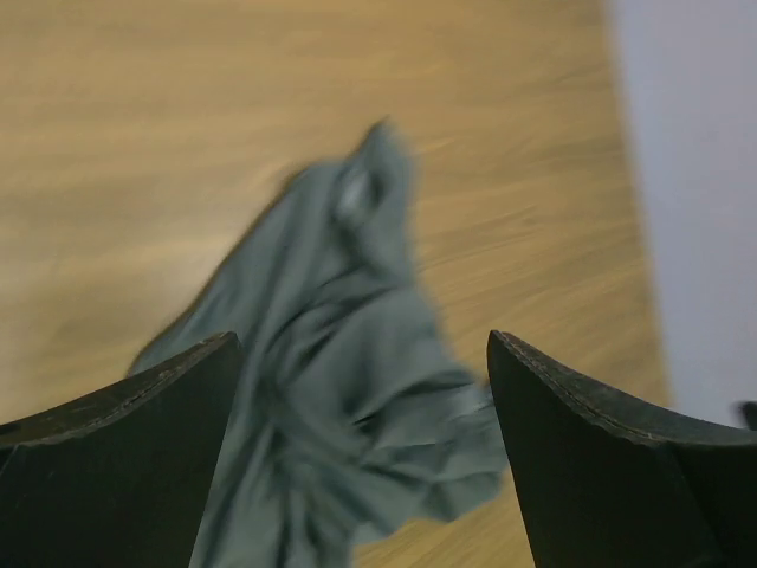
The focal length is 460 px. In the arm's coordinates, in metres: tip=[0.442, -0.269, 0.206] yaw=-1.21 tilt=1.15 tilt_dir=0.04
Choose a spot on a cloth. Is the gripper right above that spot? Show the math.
Cloth: at (361, 432)
Spot straight below the gripper: (208, 353)
Offset right in the picture ≈ 0.097 m
Offset up in the picture ≈ -0.053 m
Picture right, in the arm's axes = (cos(yaw), sin(yaw)) = (cos(-1.21), sin(-1.21)) = (0.353, -0.936)
Picture up, in the arm's axes = (-sin(yaw), cos(yaw)) = (0.936, 0.353)
Move = offset right * picture right + offset up * picture up = 0.097 * (0.353, -0.936) + (-0.053) * (0.936, 0.353) = (-0.015, -0.110) m
New position = tip + move = (0.442, -0.269) + (-0.015, -0.110) = (0.427, -0.379) m
Length of the move = sqrt((-0.015)^2 + (-0.110)^2) = 0.111 m
Lined up (within 0.02 m)? 0.111 >= 0.02, so no
